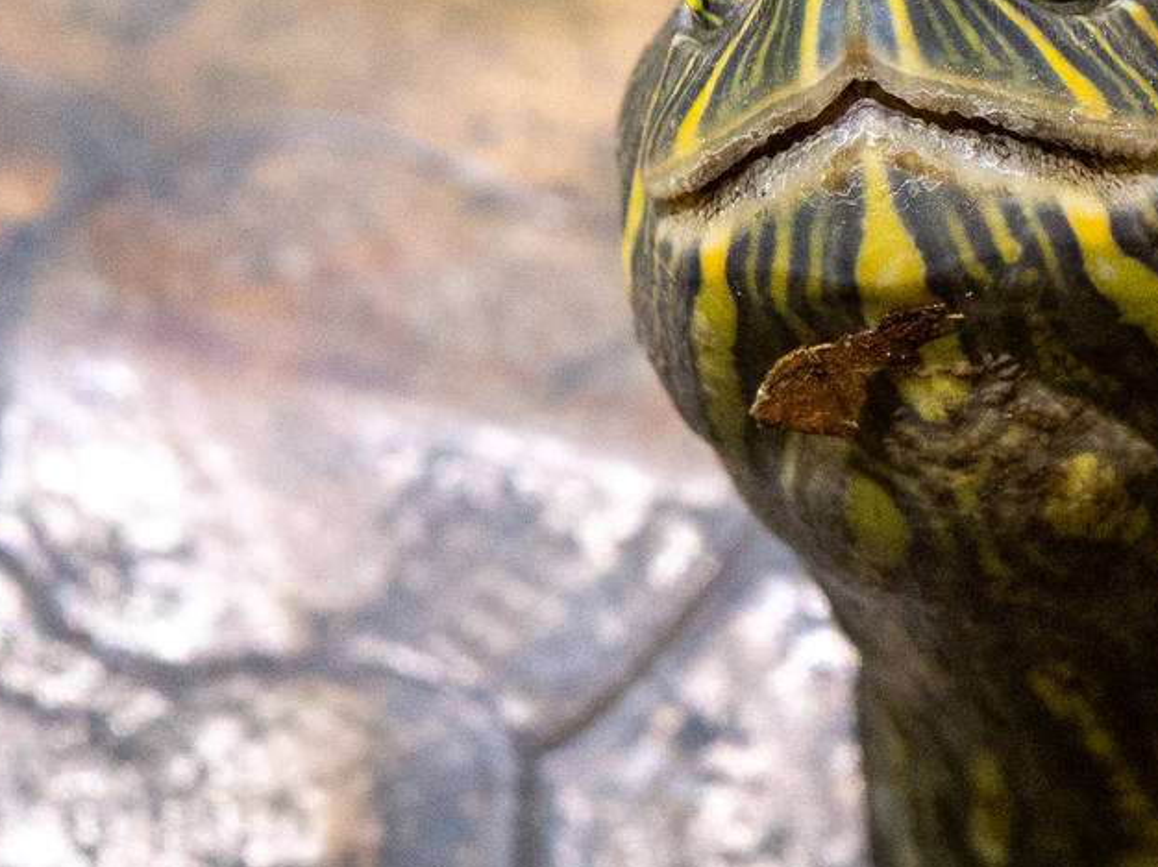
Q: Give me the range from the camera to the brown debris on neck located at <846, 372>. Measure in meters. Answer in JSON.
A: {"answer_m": 0.147}
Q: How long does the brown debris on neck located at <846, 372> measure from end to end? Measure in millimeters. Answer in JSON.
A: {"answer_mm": 11}
